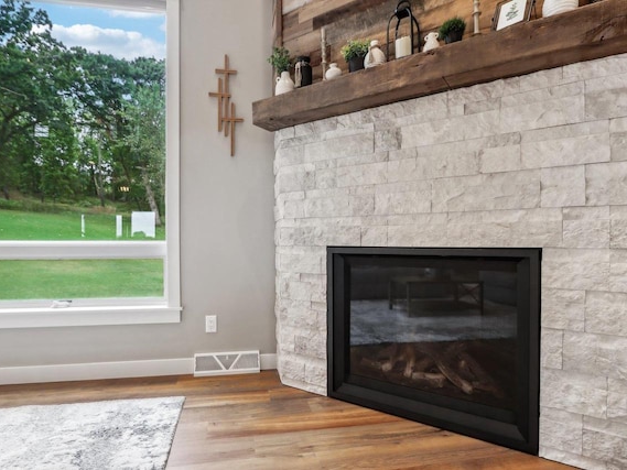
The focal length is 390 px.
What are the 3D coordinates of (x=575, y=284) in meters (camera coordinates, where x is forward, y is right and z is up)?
(1.52, 1.01, -0.19)

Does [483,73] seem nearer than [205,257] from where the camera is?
Yes

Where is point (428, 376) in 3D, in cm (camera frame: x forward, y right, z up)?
(198, 58, -71)

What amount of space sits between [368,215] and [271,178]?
0.86 m

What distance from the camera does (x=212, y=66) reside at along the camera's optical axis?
2570 millimetres

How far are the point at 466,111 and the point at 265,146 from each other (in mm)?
1330

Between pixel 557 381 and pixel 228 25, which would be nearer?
pixel 557 381

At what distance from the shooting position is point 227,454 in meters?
1.61

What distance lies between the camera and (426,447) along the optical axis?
167cm

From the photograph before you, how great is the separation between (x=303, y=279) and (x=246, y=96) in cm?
128

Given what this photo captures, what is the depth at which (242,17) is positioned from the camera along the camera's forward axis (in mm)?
2589

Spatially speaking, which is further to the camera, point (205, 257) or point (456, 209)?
point (205, 257)

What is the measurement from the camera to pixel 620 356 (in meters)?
1.45

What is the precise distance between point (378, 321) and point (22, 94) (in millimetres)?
2608

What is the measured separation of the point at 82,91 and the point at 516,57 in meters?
2.52

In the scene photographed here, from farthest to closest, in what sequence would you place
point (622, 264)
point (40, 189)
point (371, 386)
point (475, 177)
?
point (40, 189), point (371, 386), point (475, 177), point (622, 264)

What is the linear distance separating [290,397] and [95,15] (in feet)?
8.82

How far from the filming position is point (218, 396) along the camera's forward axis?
2180mm

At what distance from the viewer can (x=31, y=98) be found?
248 centimetres

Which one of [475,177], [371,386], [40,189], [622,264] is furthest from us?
[40,189]

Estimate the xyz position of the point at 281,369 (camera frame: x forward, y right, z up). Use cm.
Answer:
(240, -20, -82)

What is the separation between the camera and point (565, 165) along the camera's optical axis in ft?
5.05

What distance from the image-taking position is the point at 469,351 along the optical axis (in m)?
1.88
